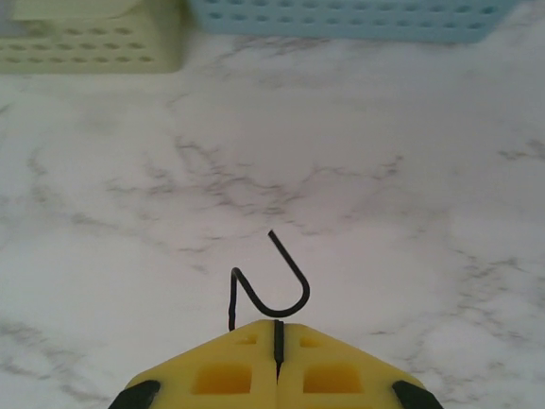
[INFO] pixel column 203, row 164 depth (from camera): 24.5 cm.
[INFO] pixel column 14, row 263 camera range: 24.1 cm.
[INFO] pixel column 40, row 129 range from camera: 25.5 cm.
[INFO] camera-to-pixel column 357, row 38 distance: 24.7 cm.
